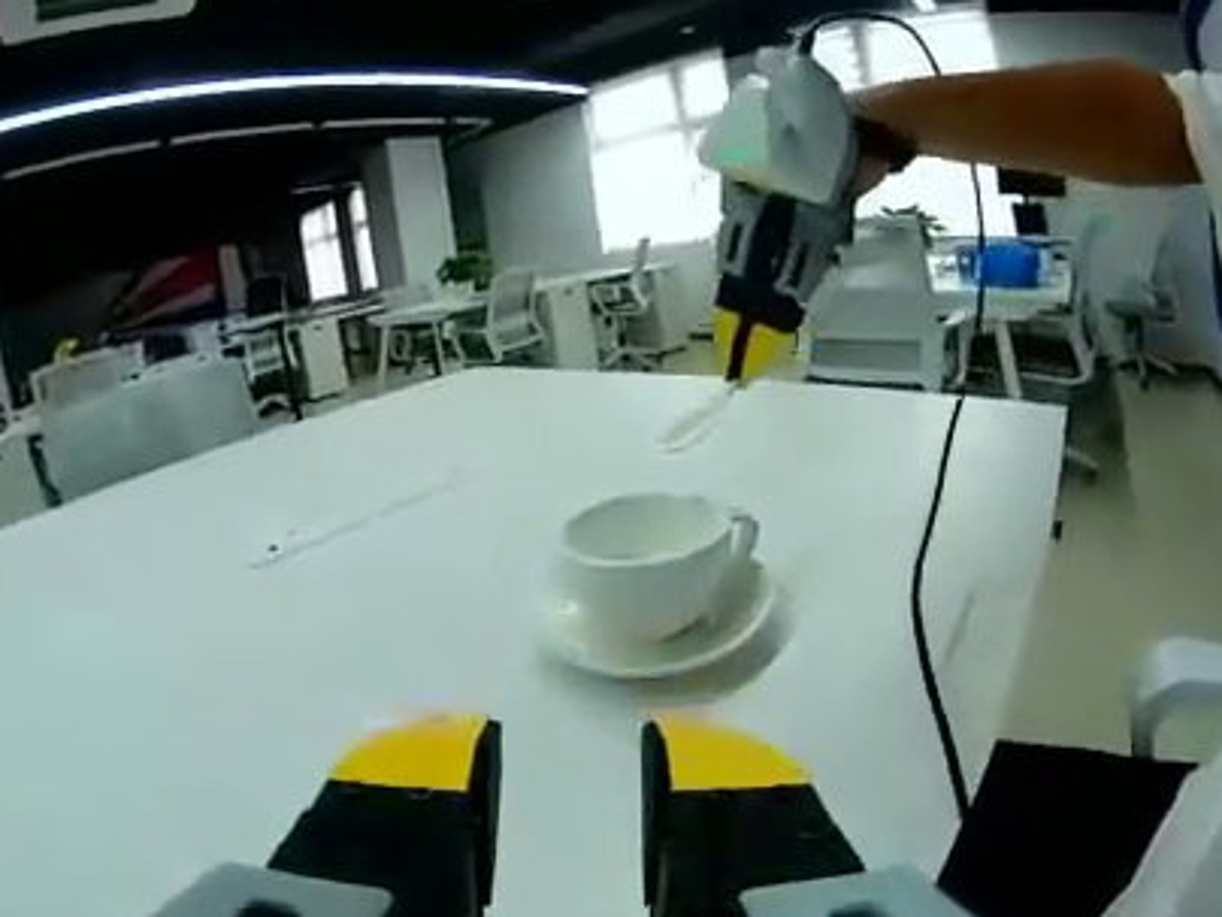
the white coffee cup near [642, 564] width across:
9.9 centimeters
